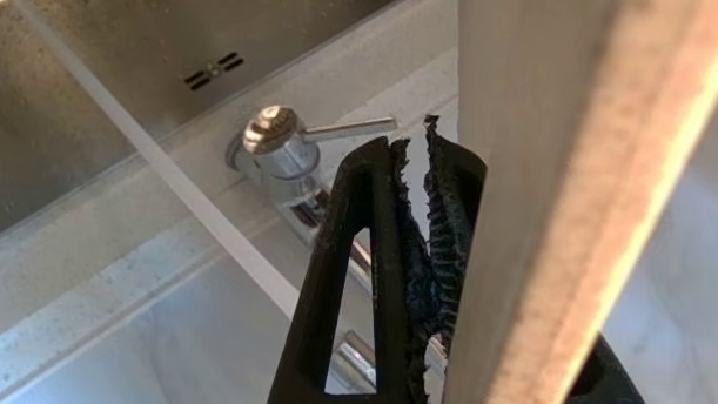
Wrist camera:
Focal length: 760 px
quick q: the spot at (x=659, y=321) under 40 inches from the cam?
Yes
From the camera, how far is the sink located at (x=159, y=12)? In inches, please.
25.1 inches.
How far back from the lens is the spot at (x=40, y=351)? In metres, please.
Depth: 0.586 metres.
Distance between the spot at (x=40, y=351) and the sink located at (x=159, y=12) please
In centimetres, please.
That's roughly 29.3 centimetres.
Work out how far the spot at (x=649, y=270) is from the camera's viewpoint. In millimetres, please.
Approximately 650 millimetres.
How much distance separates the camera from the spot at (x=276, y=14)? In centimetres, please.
That's 64.4 centimetres.
